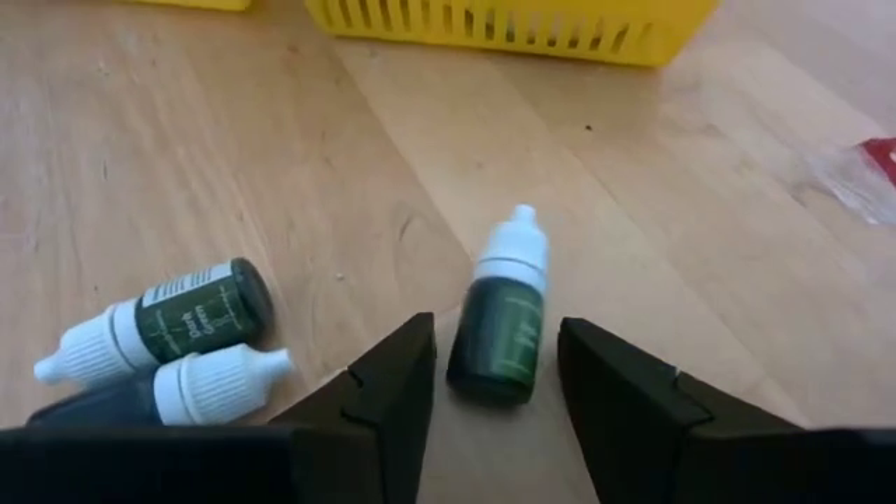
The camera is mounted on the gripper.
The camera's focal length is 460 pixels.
**Question:** Seen from the camera, is the motion right or left when the hand shifts sideways from where the small dropper bottle at (493,363) is to where the white cap at (213,385) is?
Options: right | left
**Answer:** left

**Question:** Sliding the small dropper bottle at (493,363) away from the white cap at (213,385)? Push it left or right, as the camera sees it?
Options: left | right
**Answer:** right

